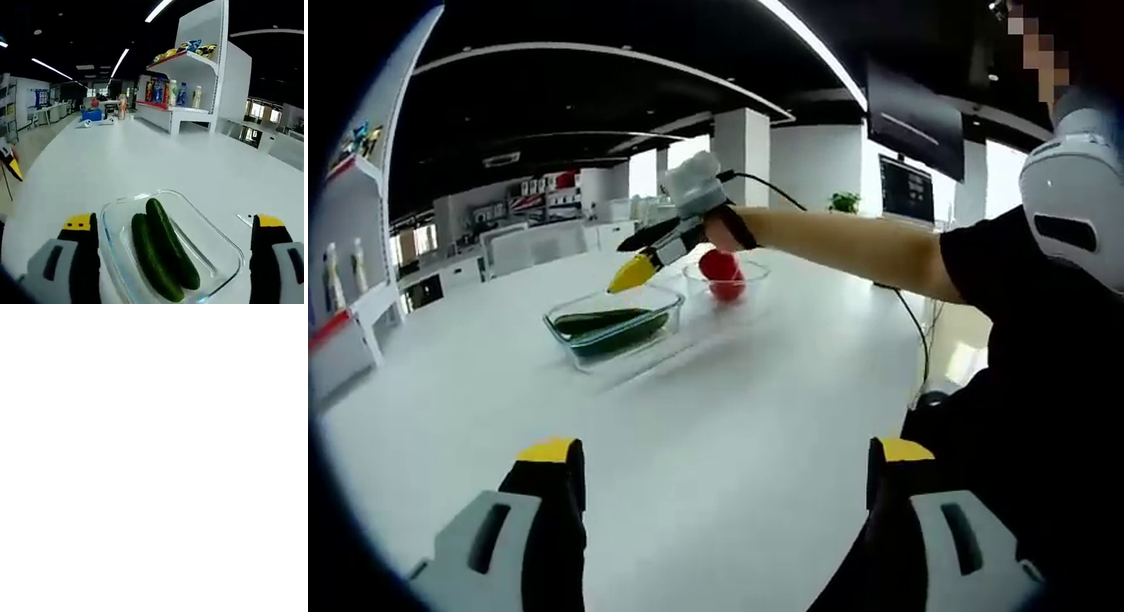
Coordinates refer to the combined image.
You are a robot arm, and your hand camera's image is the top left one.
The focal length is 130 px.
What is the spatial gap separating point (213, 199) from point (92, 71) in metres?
7.73

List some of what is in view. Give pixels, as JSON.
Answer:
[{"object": "clear rectangular container", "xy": [222, 244]}]

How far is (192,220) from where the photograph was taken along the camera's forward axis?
232 mm

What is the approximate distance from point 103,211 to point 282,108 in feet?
23.12

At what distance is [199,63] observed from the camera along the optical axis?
712 millimetres

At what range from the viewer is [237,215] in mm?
228

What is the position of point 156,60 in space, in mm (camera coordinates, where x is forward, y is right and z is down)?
(1039, 7, -845)

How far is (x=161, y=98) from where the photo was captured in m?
0.99

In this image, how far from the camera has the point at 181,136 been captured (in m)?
0.77

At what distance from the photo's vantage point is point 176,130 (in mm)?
802

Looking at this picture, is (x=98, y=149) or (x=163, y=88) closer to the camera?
(x=98, y=149)

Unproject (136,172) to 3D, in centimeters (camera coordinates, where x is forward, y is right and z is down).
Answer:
(39.6, -4.7, 6.1)

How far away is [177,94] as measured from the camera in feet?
3.60

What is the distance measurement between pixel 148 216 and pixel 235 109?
3.03 meters

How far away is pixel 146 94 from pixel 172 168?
40.16 inches

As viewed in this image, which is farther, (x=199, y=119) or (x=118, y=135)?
(x=199, y=119)

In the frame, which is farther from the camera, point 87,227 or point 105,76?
point 105,76

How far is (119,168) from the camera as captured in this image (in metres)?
0.41
